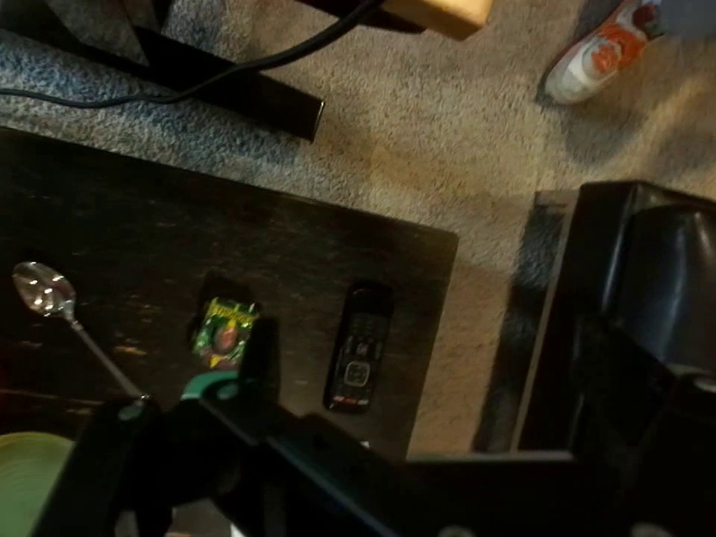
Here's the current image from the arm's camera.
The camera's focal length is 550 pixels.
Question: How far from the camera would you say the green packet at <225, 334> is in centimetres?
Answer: 60

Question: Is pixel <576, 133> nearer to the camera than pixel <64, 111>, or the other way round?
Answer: pixel <64, 111>

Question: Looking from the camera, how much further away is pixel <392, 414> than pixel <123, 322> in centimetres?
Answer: 9

